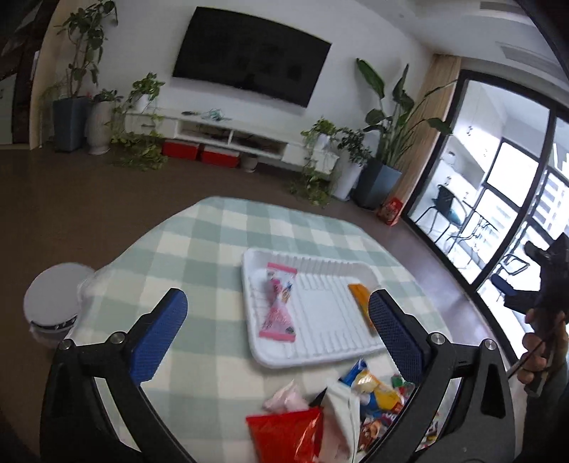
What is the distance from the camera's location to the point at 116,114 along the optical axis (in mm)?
1333

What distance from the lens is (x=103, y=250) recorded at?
0.81 metres

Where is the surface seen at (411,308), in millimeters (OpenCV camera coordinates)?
(309, 186, 415)

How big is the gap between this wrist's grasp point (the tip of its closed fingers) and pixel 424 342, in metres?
0.09

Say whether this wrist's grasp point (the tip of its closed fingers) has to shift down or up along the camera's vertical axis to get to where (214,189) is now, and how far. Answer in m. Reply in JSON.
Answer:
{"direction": "up", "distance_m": 0.323}

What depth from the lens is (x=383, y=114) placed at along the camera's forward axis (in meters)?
1.60

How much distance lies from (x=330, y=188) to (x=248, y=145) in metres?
0.94

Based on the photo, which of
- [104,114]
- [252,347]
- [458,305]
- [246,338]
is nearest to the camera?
[252,347]

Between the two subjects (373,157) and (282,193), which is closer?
(282,193)

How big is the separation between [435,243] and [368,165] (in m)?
1.24

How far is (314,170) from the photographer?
1.99 meters

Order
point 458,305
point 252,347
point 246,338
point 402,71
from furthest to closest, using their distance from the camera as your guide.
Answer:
point 402,71 → point 458,305 → point 246,338 → point 252,347

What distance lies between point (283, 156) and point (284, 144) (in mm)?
113

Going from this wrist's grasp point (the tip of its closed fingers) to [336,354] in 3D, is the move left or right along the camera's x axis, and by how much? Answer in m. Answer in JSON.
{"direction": "right", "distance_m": 0.078}

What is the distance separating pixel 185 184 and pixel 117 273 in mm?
1372

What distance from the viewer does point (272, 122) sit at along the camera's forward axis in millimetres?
2007

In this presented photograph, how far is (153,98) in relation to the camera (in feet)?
4.74

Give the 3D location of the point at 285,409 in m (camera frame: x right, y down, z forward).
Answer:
(0.008, 0.202, 0.184)

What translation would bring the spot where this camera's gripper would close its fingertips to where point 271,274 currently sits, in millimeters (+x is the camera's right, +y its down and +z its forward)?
(-9, 35, 200)

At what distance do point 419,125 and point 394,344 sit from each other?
9.451 feet

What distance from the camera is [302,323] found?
1.018 ft

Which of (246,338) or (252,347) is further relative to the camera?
(246,338)

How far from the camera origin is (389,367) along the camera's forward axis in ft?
0.90

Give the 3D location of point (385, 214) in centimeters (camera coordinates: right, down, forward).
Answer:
(117.7, -14.6, 220.2)

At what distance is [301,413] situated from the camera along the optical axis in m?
0.16

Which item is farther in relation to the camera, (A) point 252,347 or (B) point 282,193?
(B) point 282,193

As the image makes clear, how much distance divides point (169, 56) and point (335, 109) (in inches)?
68.74
